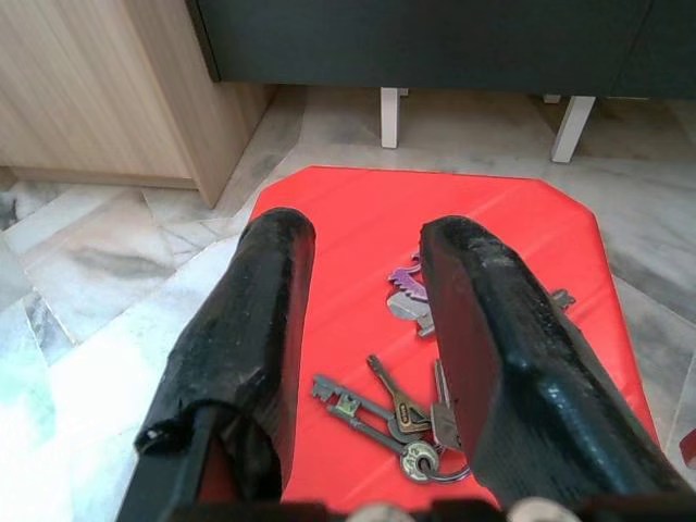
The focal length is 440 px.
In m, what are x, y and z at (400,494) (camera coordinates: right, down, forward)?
(0.024, 0.108, 0.198)

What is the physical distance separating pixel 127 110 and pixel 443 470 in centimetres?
84.4

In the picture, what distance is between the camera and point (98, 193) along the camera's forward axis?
3.454 ft

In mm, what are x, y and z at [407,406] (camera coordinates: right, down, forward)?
(30, 75, 220)

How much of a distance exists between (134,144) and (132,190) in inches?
8.03

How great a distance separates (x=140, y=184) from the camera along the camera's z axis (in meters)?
1.021

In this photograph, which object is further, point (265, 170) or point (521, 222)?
point (265, 170)

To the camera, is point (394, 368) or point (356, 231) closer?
point (394, 368)

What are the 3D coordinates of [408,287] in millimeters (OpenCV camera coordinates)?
(37, 19, 268)

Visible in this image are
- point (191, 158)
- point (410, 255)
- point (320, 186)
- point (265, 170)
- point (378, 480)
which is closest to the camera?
point (378, 480)

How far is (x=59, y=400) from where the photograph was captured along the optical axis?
2.381 ft

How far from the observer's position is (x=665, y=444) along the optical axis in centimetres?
61.8

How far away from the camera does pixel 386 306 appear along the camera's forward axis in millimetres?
267

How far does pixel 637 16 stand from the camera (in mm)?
681

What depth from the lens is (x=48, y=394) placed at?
0.735 meters

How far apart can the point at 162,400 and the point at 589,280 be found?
273 mm

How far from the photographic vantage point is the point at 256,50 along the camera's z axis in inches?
33.41

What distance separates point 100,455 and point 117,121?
1.934ft

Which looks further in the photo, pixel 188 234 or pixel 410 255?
pixel 188 234

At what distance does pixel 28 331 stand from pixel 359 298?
2.695ft

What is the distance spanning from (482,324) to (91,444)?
78.7cm

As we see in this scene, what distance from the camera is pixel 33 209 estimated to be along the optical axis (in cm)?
103.5

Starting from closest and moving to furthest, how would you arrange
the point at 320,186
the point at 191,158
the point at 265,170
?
the point at 320,186, the point at 191,158, the point at 265,170
